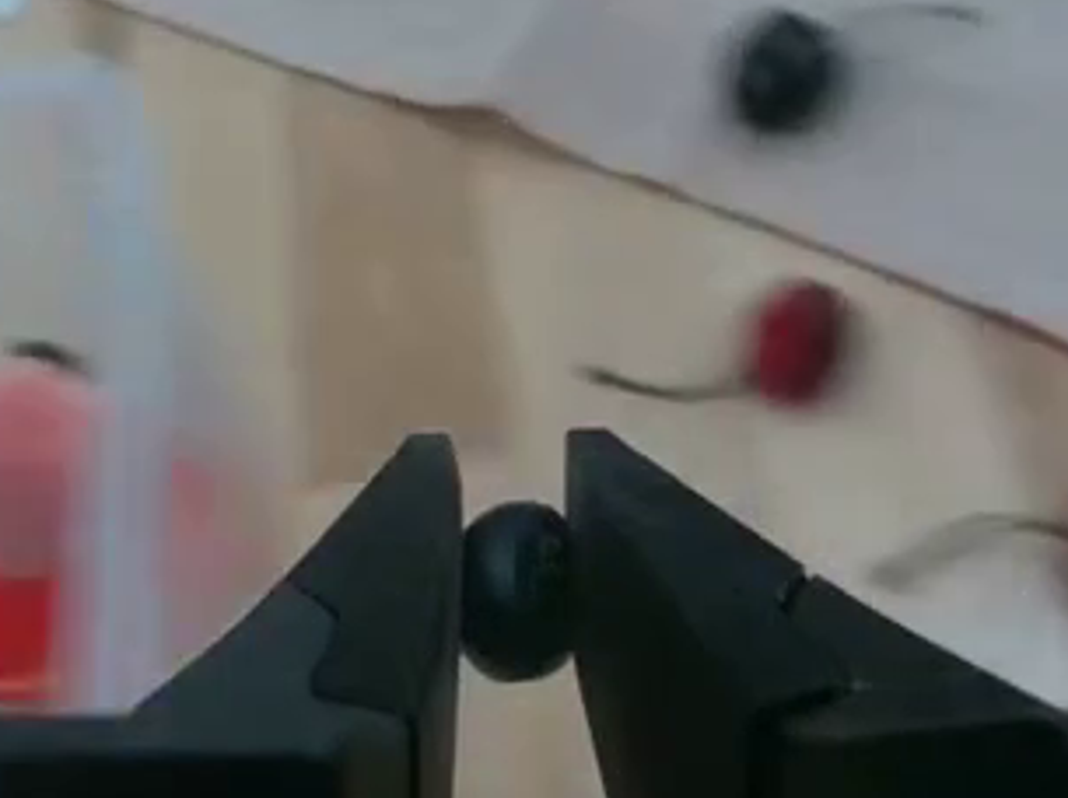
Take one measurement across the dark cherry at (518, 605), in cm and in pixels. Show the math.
True span: about 1.5 cm
Opposite edges: (518, 502), (518, 680)
Span in the image = 680 - 502 = 178 px
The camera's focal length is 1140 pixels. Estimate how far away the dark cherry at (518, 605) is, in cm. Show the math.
Depth = focal length * true span / span in the image = 1140 * 1.5 / 178 = 9.6 cm
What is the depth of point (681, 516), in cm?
8.5
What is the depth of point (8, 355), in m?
0.274
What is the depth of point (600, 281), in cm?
24.5
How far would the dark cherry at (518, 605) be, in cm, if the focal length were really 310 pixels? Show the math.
Depth = focal length * true span / span in the image = 310 * 1.5 / 178 = 2.6 cm
